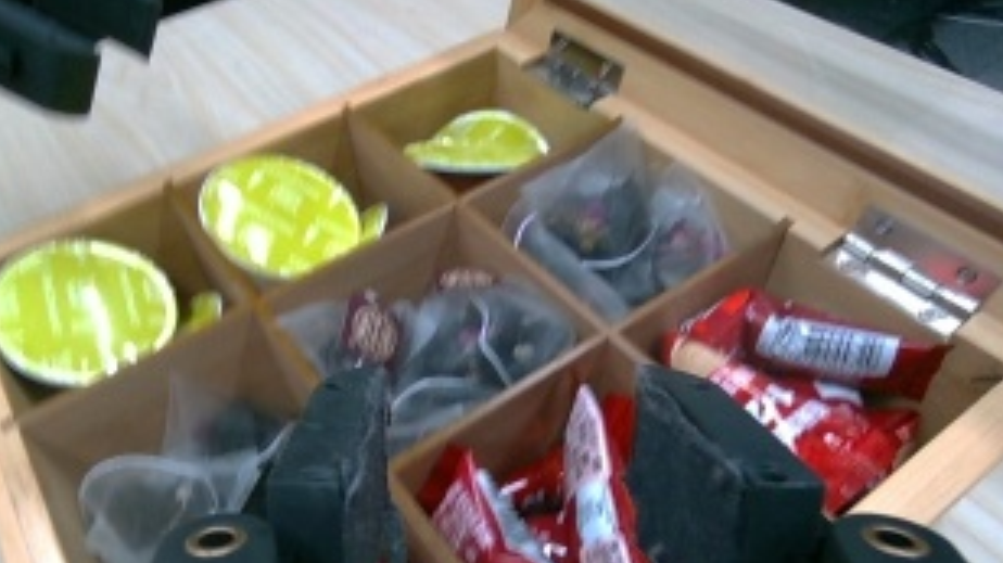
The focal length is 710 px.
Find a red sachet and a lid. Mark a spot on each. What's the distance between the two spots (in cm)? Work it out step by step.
Red sachet: pixel (783, 336), depth ≈ 19.3 cm
Lid: pixel (76, 297), depth ≈ 21.5 cm
Gap across the image ≈ 20.6 cm
Depth gap = 21.5 − 19.3 = 2.2 cm
Total distance = √(gap across the image² + depth gap²) = √(20.6² + 2.2²) = 20.7 cm
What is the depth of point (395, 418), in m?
0.18
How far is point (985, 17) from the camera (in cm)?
158.6
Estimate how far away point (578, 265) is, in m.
0.21
